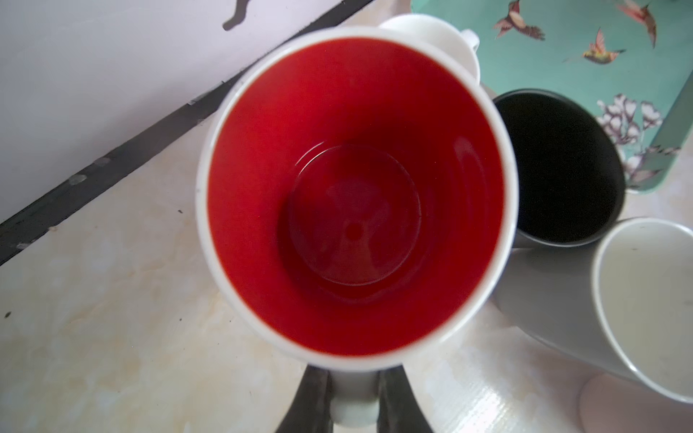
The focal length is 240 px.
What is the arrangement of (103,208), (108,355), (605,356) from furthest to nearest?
(103,208) → (108,355) → (605,356)

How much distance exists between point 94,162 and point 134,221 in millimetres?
82

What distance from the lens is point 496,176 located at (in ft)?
0.210

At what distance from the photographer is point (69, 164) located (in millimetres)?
221

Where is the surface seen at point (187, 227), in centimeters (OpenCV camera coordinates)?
(-14.3, 1.8, 21.2)

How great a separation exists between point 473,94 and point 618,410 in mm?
248

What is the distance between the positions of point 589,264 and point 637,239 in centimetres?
3.8

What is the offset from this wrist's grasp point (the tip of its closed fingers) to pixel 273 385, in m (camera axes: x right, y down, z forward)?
(-0.060, 0.080, 0.094)

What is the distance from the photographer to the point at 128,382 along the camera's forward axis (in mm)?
183

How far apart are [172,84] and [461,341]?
34.8 cm

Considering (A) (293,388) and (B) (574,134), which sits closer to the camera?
(B) (574,134)

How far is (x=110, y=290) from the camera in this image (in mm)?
197

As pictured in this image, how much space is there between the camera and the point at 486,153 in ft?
0.220

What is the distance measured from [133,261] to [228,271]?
0.208m

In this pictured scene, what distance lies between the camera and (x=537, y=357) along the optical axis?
0.205 m

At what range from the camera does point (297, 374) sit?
19.1cm

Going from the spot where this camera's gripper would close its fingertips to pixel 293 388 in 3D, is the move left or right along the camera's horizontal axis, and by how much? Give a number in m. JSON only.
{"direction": "left", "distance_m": 0.044}

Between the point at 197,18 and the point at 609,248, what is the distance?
34.0 centimetres

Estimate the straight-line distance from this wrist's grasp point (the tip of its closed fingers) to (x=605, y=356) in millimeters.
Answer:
130

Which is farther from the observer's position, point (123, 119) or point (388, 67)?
point (123, 119)

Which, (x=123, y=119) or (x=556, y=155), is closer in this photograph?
(x=556, y=155)

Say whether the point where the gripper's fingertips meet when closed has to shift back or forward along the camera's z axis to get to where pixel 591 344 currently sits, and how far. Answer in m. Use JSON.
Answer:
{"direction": "forward", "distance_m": 0.029}

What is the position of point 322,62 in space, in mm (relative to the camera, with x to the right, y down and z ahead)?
(-9, -41, 73)

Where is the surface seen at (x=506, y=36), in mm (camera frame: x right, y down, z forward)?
(181, -184, 280)

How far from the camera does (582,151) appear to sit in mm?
150

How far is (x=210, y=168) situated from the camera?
65 millimetres

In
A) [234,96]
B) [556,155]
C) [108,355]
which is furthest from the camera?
[108,355]
